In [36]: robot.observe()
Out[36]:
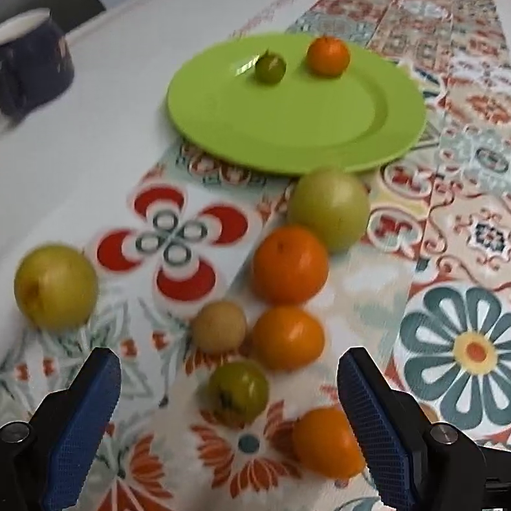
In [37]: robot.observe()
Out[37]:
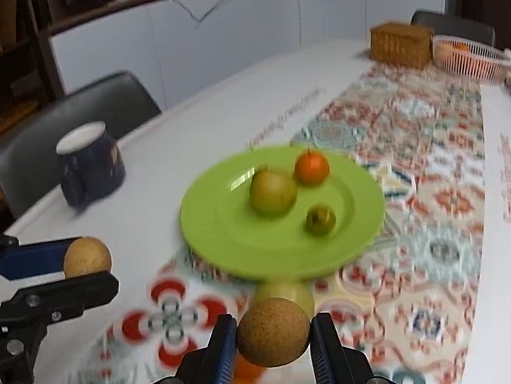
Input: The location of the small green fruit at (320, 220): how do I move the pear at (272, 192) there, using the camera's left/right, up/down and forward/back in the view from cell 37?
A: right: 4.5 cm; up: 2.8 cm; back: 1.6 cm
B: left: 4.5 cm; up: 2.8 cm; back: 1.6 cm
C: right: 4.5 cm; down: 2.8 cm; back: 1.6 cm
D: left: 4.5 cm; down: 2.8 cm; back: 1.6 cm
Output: C
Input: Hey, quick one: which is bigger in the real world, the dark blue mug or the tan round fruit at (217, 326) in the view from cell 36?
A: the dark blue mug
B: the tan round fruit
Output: A
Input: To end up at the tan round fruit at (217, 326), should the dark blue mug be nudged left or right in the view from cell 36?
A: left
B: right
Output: B
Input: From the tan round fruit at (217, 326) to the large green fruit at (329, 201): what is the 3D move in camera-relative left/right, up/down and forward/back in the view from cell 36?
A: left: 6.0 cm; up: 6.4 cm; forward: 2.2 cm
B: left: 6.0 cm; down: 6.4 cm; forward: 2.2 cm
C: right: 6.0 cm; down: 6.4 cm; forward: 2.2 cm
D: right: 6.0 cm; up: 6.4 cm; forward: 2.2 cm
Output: D
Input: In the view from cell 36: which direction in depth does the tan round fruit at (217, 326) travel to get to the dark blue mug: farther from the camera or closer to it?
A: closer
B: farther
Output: B
